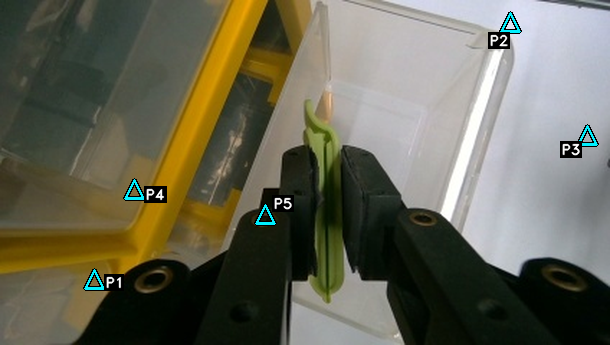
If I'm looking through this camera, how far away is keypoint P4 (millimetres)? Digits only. 105
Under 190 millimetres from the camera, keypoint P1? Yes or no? Yes.
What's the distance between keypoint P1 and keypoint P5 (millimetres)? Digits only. 62
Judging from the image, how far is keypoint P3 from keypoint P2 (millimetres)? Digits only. 134
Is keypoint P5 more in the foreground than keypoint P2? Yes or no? Yes.
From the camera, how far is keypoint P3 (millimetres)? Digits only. 287
